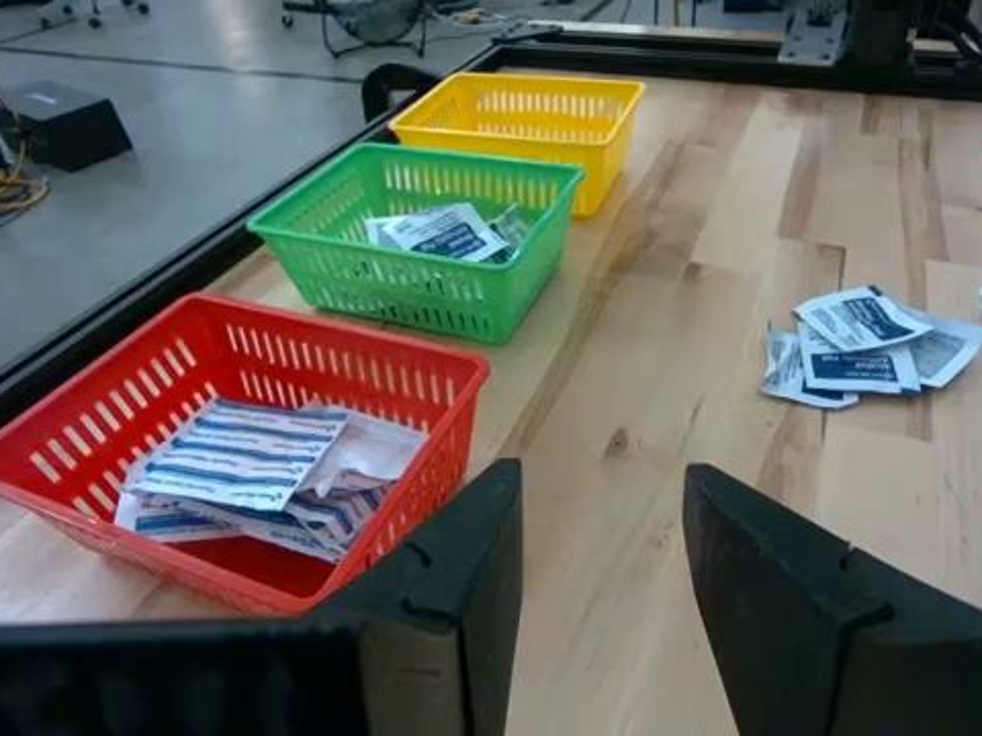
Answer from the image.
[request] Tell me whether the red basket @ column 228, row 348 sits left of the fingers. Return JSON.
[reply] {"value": true}
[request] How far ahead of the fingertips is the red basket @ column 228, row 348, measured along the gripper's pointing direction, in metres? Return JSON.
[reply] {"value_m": 0.188}
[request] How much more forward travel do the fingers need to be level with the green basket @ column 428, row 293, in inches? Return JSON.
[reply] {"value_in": 8.9}
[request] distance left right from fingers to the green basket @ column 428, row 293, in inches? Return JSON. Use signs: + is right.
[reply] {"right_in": -2.8}
